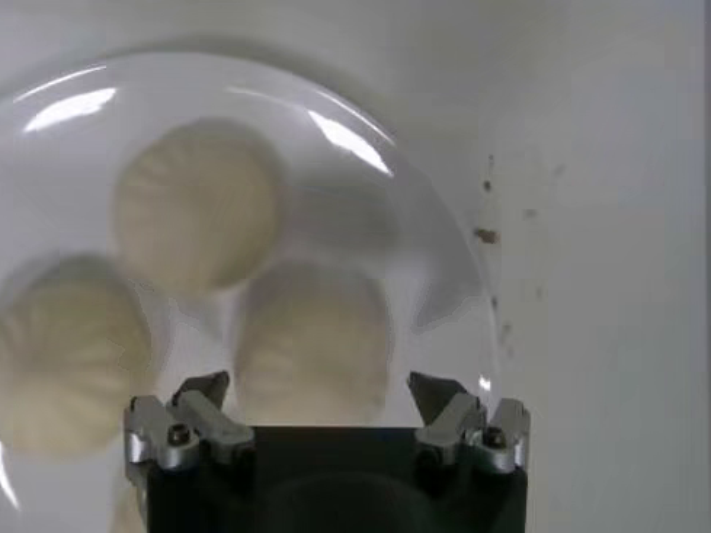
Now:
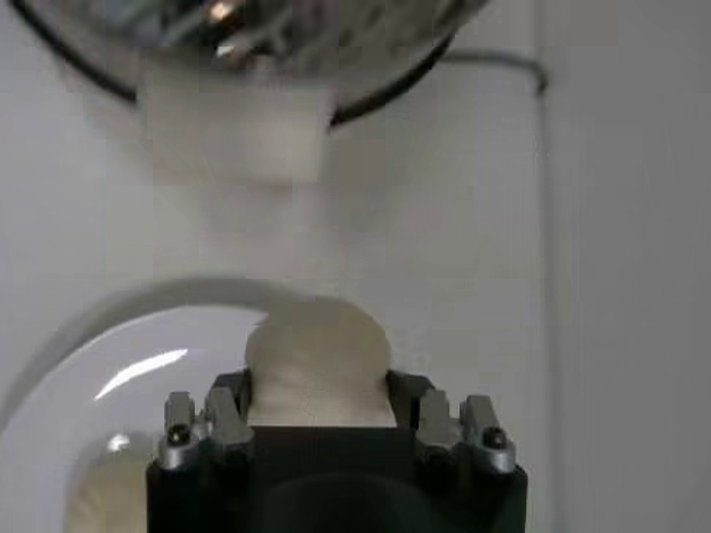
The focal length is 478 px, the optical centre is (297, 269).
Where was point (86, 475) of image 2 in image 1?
[27, 320]
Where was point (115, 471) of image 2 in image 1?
[76, 313]
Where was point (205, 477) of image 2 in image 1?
on the gripper
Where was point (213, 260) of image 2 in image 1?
out of view
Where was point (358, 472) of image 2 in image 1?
on the gripper
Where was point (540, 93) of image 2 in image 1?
out of view
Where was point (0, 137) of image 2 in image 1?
out of view
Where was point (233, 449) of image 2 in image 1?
on the gripper
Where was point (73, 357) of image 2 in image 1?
out of view
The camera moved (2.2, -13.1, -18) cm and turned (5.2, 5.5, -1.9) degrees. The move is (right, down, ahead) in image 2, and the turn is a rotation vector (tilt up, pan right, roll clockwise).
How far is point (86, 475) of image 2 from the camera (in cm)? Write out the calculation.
In image 1: (27, 320)
Lens distortion: small
With the camera's turn undone = (27, 320) rotated by (-5.2, -5.5, 1.9) degrees = (-44, 359)
Disparity in x = -44 - 86 = -130 px
Pixels from centre = -44 - 297 = -341 px
Depth = (focal length × move right - pixels from centre × move ahead) / disparity = (478 × 2.2 - (-341) × (-18)) / (-130) = (1051.6 - 6138) / (-130) = -5086.4 / (-130) = 39.1 cm
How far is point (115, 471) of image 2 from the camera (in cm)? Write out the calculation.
In image 1: (76, 313)
Lens distortion: small
With the camera's turn undone = (76, 313) rotated by (-5.2, -5.5, 1.9) degrees = (12, 352)
Disparity in y = 352 - 471 = -119 px
Pixels from centre = 352 - 269 = 83 px
Depth = (focal length × move down - pixels from centre × move ahead) / disparity = (478 × (-13.1) - 83 × (-18)) / (-119) = (-6261.8 - (-1494)) / (-119) = -4767.8 / (-119) = 40.1 cm
